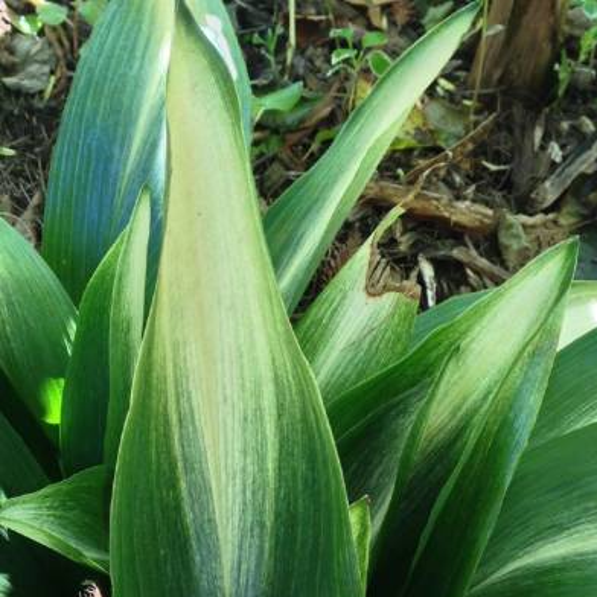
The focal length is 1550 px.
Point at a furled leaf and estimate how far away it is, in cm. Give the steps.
Pixel: (107, 351)
Edges: (76, 469), (143, 192)
Apparent span = √((143 − 76)² + (469 − 192)²) = 285 px
Real span ≈ 14.3 cm
Distance from the camera = focal length × real span / apparent span = 1550 × 14.3 / 285 = 77.8 cm
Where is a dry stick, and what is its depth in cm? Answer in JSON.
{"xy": [596, 145], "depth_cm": 122.7}
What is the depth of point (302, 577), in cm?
63.5
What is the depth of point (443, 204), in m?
1.178
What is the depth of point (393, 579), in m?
0.754
